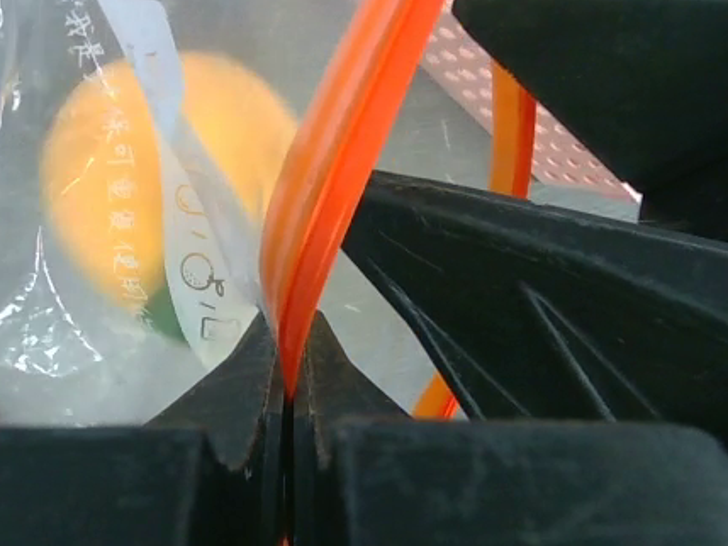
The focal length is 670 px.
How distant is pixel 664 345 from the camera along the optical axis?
0.322 feet

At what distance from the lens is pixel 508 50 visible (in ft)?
0.576

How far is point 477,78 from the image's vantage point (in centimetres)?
34.0

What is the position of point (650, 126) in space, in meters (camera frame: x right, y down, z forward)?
(0.074, -0.038, 0.178)

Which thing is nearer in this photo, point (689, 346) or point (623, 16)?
point (689, 346)

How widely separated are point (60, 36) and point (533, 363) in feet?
0.881

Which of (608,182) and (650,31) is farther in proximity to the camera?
(608,182)

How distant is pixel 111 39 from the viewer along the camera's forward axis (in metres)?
0.295

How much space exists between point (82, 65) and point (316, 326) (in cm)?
22.7

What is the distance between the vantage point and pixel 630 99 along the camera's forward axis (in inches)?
6.87

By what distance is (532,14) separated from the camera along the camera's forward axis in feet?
0.549

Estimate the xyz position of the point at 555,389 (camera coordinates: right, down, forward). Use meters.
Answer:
(0.031, 0.019, 0.113)

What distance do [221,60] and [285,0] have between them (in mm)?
43

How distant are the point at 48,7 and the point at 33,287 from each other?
12.9 centimetres

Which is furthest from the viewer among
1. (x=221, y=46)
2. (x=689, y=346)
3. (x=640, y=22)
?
(x=221, y=46)

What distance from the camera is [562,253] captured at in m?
0.100

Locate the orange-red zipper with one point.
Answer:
[386, 53]

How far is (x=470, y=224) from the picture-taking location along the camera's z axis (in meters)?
0.105
